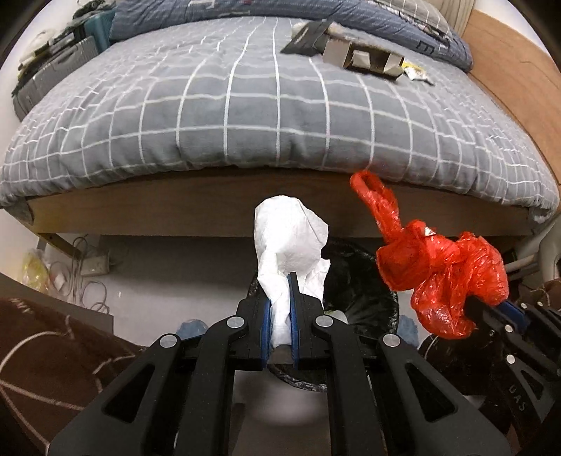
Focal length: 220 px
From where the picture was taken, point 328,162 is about 20.7 cm away.
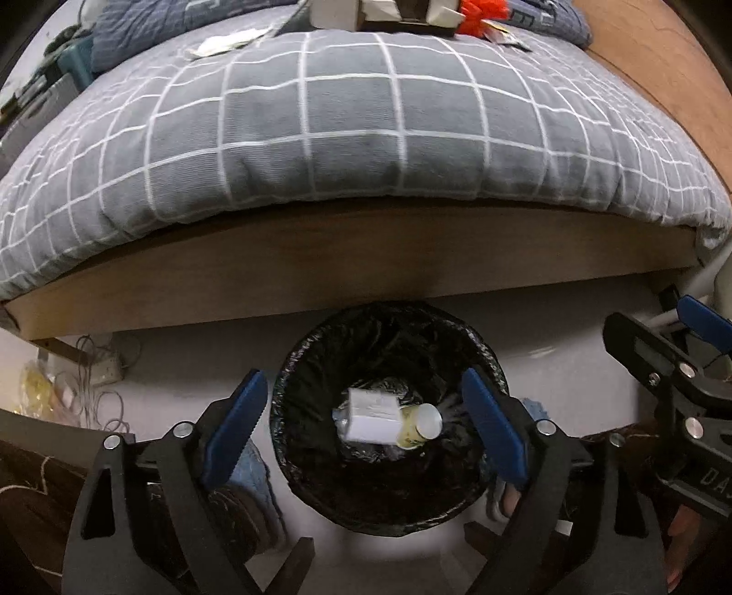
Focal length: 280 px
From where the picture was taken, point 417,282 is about 30.8 cm away.
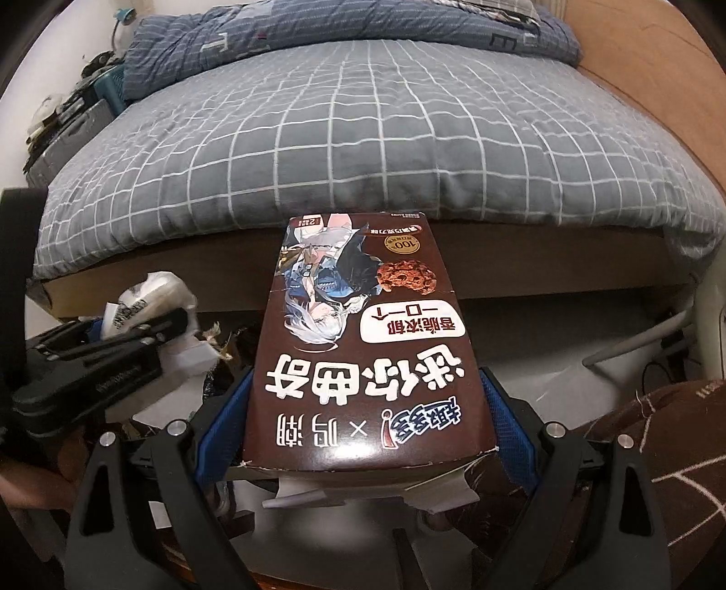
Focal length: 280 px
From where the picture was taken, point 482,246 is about 32.2 cm away.
